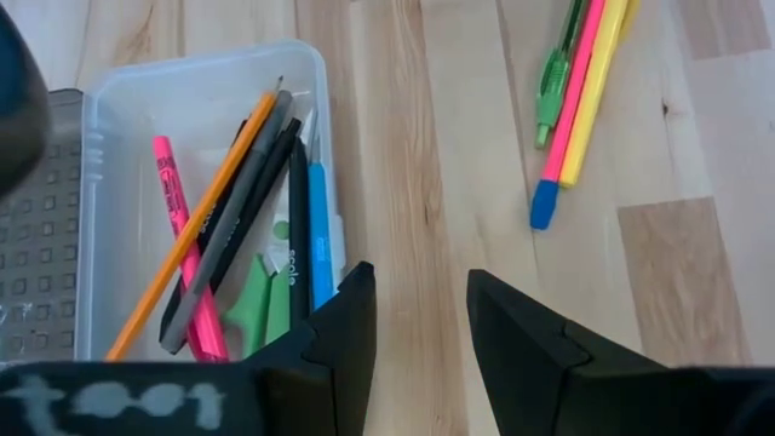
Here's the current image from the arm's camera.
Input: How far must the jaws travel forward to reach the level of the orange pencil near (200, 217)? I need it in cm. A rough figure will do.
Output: 10
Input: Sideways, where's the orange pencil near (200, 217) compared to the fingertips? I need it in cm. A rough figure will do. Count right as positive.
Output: -11
